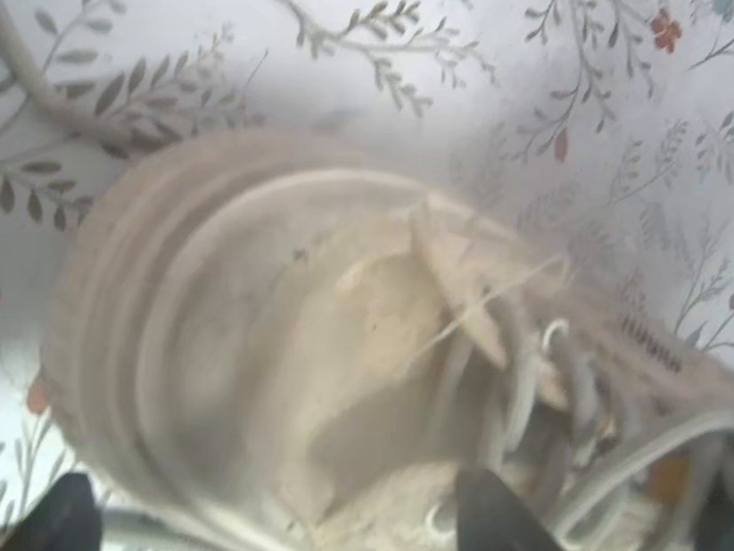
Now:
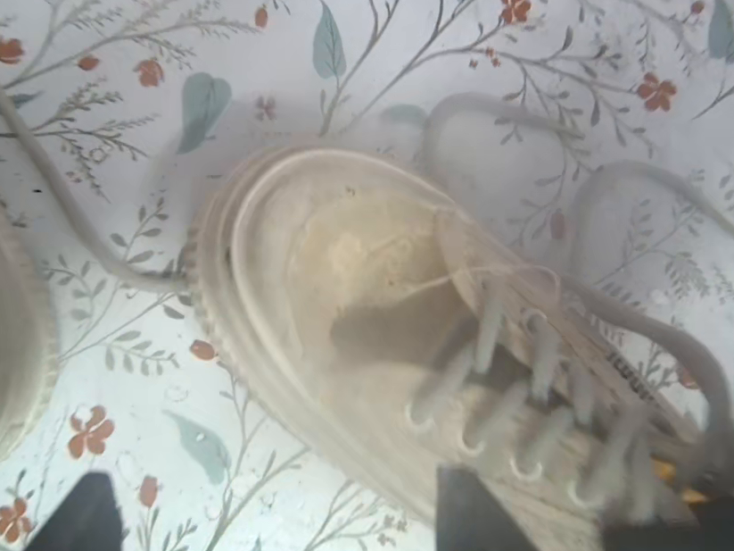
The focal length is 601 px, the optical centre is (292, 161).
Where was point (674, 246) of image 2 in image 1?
[651, 195]
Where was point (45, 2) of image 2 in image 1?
out of view
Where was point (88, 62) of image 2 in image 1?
out of view
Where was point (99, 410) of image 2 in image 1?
out of view
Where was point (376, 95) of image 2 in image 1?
out of view
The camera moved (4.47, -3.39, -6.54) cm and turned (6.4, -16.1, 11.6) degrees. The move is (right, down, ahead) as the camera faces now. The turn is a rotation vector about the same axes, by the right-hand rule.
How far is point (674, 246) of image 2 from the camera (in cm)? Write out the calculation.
Match in image 1: (651, 195)
Lens distortion: small
Corrected for the turn = (651, 195) rotated by (-6.4, 16.1, -11.6) degrees = (945, 168)
Shift in x = 945 − 674 = 271 px
Pixels from centre = 945 − 292 = 653 px
Depth = (focal length × move right − pixels from centre × move ahead) / shift = (601 × 4.47 − 653 × (-6.54)) / 271 = (2686.47 − (-4270.62)) / 271 = 6957.09 / 271 = 25.7 cm
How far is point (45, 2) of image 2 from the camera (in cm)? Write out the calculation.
Match in image 1: out of view, so can't triangulate
Depth ≈ 23.8 cm
